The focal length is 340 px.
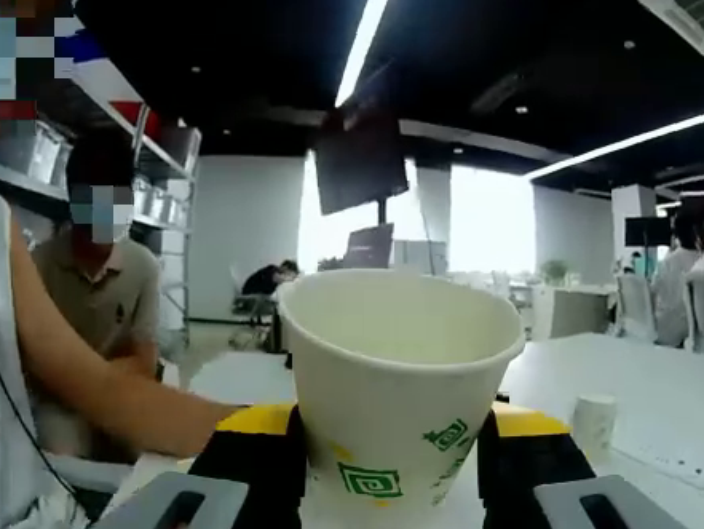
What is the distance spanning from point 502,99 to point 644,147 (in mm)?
2493

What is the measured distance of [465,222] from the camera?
17.142 feet

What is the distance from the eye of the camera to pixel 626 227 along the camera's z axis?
114.21 inches

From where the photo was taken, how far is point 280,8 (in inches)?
80.10

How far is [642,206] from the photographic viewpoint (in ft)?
14.501

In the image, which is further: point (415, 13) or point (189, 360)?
point (189, 360)

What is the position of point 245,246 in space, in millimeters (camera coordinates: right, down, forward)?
(-1590, -250, 4855)

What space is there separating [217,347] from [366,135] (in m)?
3.405

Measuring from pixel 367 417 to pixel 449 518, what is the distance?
0.277 metres

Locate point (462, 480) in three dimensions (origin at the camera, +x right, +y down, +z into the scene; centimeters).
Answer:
(11.4, 24.0, 30.4)

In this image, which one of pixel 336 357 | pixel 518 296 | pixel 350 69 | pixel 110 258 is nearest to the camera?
pixel 336 357

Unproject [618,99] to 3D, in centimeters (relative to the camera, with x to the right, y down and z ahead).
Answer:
(282.0, -176.8, 246.7)

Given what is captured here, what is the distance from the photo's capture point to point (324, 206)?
130.7 centimetres

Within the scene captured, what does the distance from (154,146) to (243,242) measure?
2721 millimetres

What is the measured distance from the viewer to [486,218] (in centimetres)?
526.0

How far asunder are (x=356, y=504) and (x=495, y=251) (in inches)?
223.55

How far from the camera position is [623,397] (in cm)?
42.8

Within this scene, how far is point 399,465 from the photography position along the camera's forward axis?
7.7 cm

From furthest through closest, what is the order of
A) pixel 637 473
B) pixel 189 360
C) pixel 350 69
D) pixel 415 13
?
pixel 189 360
pixel 350 69
pixel 415 13
pixel 637 473

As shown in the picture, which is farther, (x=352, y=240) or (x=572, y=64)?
(x=572, y=64)

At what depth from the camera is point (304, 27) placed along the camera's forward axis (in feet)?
7.496

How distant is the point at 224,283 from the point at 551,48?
495.8cm

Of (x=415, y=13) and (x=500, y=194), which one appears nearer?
(x=415, y=13)
